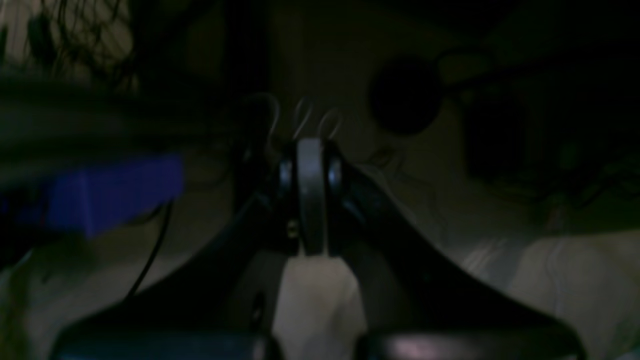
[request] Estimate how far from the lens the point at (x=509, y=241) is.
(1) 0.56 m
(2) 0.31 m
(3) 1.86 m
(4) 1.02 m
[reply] (1)
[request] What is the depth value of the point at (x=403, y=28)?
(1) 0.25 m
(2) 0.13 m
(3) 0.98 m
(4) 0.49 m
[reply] (4)
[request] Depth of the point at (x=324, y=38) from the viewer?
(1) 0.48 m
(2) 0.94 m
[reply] (1)
